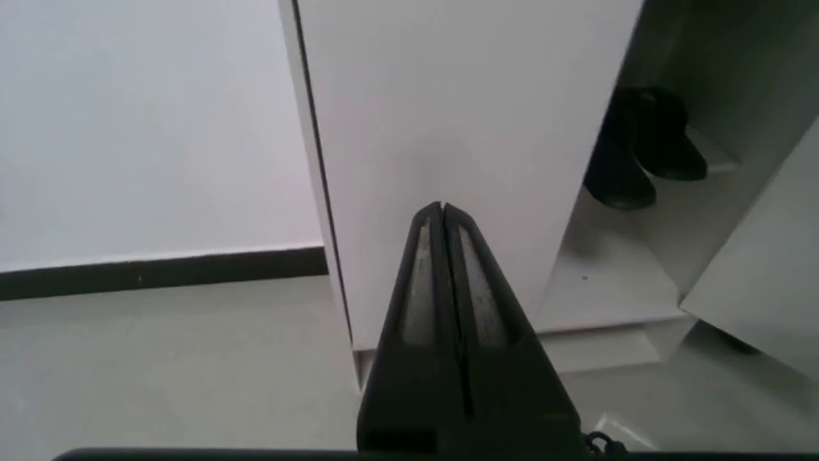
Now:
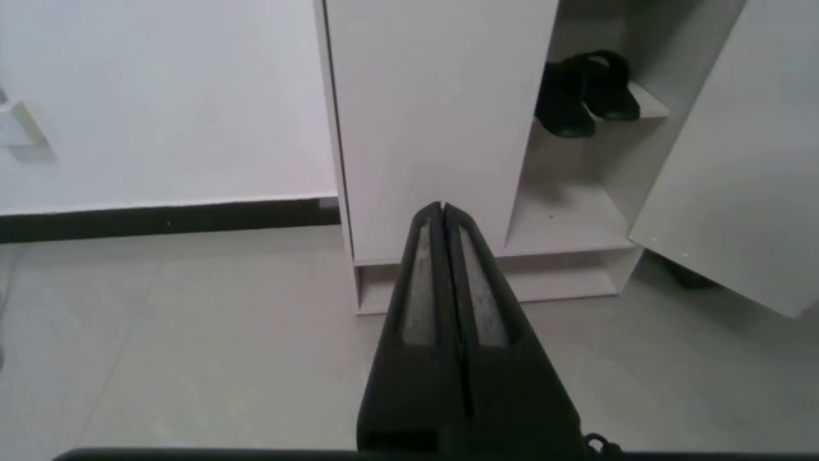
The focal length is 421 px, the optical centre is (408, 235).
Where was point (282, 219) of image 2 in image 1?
[268, 271]
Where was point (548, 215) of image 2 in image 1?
[581, 278]
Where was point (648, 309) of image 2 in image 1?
[698, 384]
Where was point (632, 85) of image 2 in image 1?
[690, 130]
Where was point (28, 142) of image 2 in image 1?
out of view
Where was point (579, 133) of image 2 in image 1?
[635, 206]
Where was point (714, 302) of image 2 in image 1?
[777, 375]
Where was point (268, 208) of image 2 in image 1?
[251, 260]
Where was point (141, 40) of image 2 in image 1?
[85, 77]
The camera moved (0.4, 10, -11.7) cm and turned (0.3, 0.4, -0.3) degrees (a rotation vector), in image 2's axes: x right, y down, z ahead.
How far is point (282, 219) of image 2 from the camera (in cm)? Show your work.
Same point in image 1: (268, 271)
Lens distortion: small
With the camera's turn undone = (268, 271) rotated by (-0.3, -0.4, 0.3) degrees = (264, 273)
Parallax in y = 273 - 219 = 54 px
Pixels from centre = 273 - 235 = 38 px
Depth = (focal length × move down - pixels from centre × move ahead) / parallax = (421 × 10 - 38 × (-11.7)) / 54 = (4210 - (-444.6)) / 54 = 4654.6 / 54 = 86.2 cm
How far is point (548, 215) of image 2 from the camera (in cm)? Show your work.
Same point in image 1: (581, 278)
Lens distortion: small
With the camera's turn undone = (581, 278) rotated by (-0.3, -0.4, 0.3) degrees = (577, 281)
Parallax in y = 281 - 215 = 66 px
Pixels from centre = 281 - 235 = 46 px
Depth = (focal length × move down - pixels from centre × move ahead) / parallax = (421 × 10 - 46 × (-11.7)) / 66 = (4210 - (-538.2)) / 66 = 4748.2 / 66 = 71.9 cm
